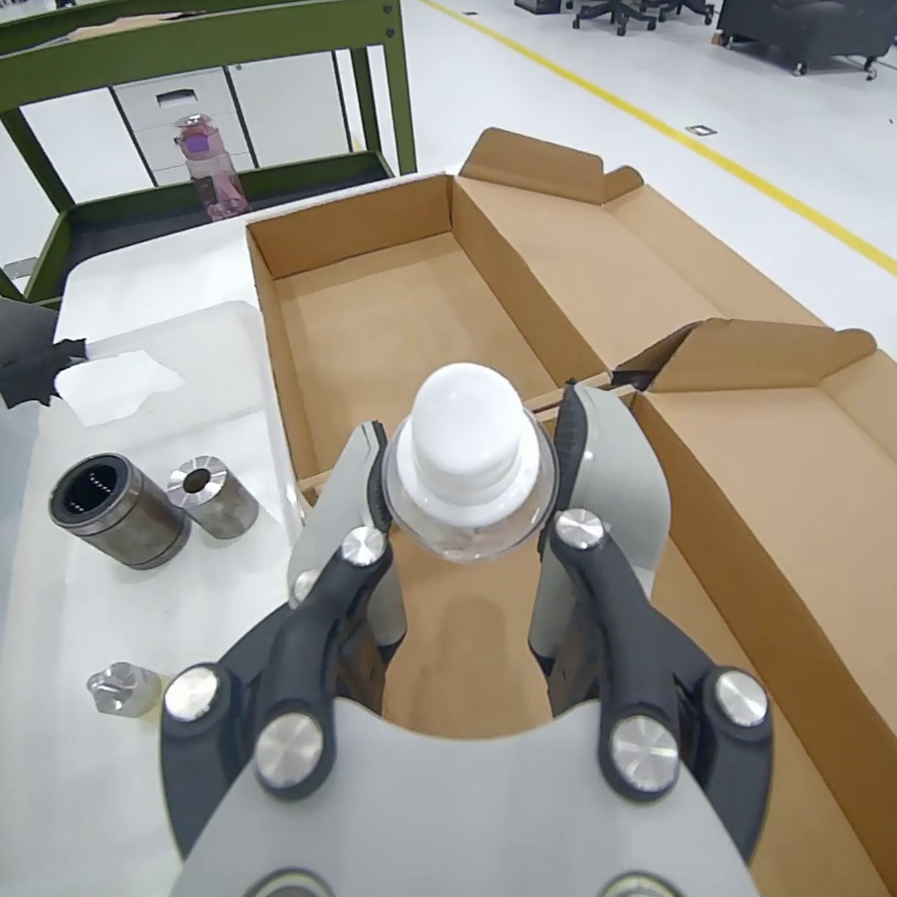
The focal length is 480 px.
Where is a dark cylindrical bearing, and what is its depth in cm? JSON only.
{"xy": [91, 493], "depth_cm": 29.9}
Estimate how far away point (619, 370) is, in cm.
32.2
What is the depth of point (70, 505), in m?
0.283
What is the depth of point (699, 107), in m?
2.366
